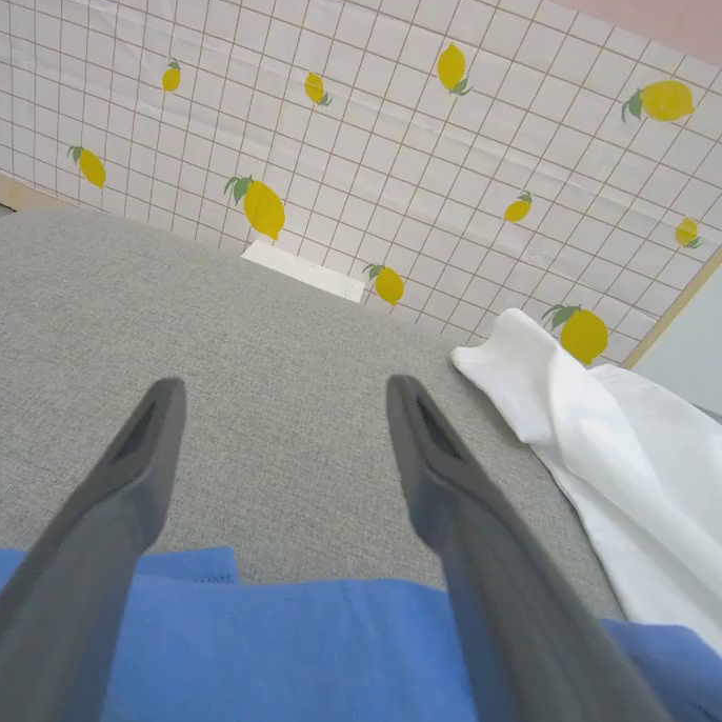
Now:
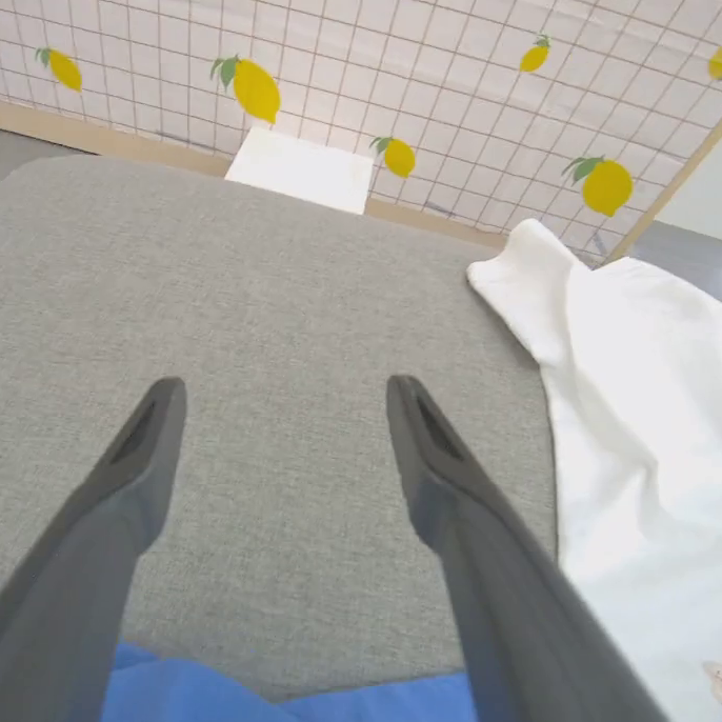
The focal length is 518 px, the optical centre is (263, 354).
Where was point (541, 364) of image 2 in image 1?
[526, 444]
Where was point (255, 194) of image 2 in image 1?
[248, 264]
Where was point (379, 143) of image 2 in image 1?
[371, 270]
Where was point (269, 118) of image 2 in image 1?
[273, 234]
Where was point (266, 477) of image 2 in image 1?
[215, 503]
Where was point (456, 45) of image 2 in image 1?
[448, 191]
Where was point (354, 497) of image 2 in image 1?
[312, 539]
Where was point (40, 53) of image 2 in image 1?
[73, 149]
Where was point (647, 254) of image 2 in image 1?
hidden
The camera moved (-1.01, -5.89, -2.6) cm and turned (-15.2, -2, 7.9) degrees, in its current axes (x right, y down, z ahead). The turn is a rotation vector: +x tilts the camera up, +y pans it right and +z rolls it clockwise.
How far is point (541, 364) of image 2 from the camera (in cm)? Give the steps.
Same point in image 1: (526, 444)
Lens distortion: small
Corrected for the turn = (526, 444) rotated by (15.2, 2, -7.9) degrees = (549, 267)
Parallax in y = 267 - 364 = -97 px
Pixels from centre = 267 - 354 = -87 px
Depth = (focal length * move down - pixels from centre * move ahead) / parallax = (518 * (-5.89) - (-87) * (-2.6)) / (-97) = (-3051.02 - 226.2) / (-97) = -3277.22 / (-97) = 33.8 cm
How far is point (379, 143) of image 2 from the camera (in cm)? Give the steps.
Same point in image 1: (371, 270)
Lens distortion: small
Corrected for the turn = (371, 270) rotated by (15.2, 2, -7.9) degrees = (377, 101)
Parallax in y = 101 - 143 = -42 px
Pixels from centre = 101 - 354 = -253 px
Depth = (focal length * move down - pixels from centre * move ahead) / parallax = (518 * (-5.89) - (-253) * (-2.6)) / (-42) = (-3051.02 - 657.8) / (-42) = -3708.82 / (-42) = 88.3 cm
